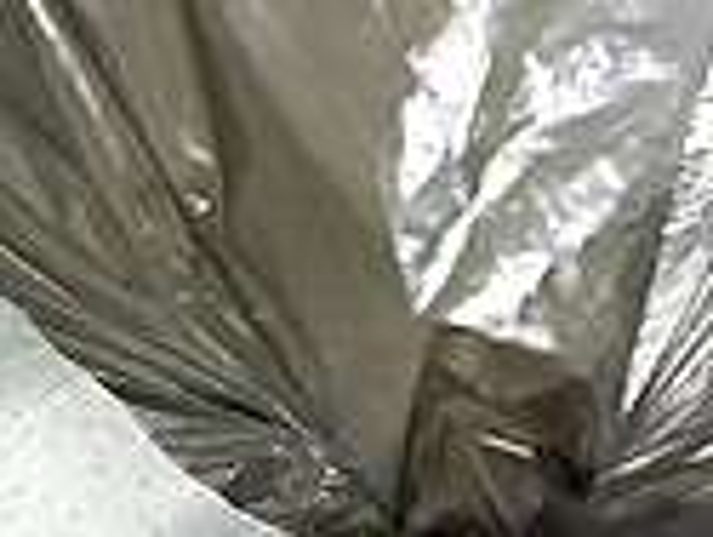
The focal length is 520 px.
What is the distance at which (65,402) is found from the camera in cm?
43.3

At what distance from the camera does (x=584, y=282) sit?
0.122m

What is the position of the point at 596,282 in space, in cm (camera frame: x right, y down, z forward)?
(5.8, 0.3, 12.2)

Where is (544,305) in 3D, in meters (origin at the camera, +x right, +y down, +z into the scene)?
(0.045, 0.009, 0.121)

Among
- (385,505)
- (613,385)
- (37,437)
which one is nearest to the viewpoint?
(613,385)

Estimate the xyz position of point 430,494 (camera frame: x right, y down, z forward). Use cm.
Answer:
(2.0, 6.0, 13.6)

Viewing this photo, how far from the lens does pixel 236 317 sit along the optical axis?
0.142 m

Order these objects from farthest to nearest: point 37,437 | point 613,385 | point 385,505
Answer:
point 37,437
point 385,505
point 613,385

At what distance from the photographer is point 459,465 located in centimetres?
13.2

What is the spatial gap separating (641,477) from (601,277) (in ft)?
0.181

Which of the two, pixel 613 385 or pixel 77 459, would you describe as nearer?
pixel 613 385

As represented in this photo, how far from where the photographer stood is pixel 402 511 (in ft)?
0.469

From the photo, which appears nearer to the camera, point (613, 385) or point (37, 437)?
point (613, 385)

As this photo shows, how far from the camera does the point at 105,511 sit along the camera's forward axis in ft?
1.447

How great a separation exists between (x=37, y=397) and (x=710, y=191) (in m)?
0.471

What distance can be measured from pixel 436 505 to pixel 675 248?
9.0 centimetres

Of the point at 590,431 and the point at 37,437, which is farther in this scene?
the point at 37,437

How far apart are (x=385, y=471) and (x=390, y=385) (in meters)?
0.027

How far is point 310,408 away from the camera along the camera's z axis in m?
0.139

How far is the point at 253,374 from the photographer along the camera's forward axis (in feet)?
0.467

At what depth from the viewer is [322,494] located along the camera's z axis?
0.146 meters

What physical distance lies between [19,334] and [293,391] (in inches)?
14.82

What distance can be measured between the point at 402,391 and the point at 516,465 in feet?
0.115
